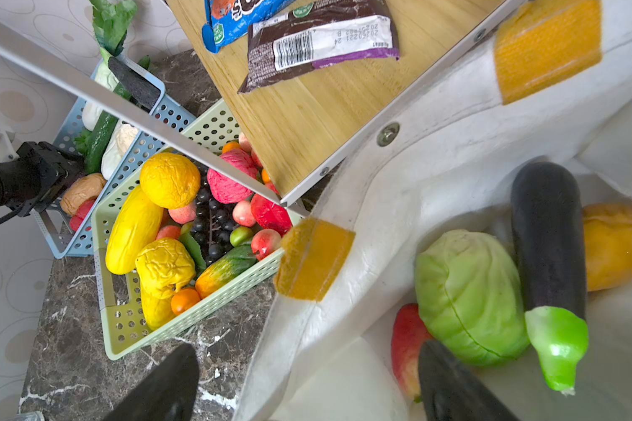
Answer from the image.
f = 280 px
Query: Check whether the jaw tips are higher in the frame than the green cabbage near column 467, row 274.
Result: No.
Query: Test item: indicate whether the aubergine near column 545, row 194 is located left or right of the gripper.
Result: Right.
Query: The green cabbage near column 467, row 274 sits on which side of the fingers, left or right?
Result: Right.
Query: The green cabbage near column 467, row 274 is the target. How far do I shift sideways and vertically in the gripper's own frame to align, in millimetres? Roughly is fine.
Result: 119 mm right; 54 mm down.
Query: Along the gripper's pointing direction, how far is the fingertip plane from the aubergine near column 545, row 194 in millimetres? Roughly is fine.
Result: 119 mm.
